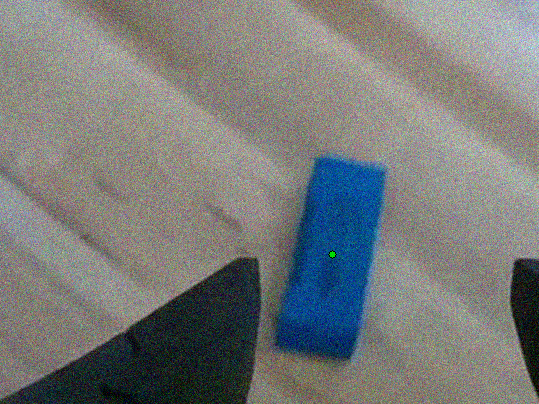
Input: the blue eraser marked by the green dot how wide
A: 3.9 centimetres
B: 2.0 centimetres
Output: B
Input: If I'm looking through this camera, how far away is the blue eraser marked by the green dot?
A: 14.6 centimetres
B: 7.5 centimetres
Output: A
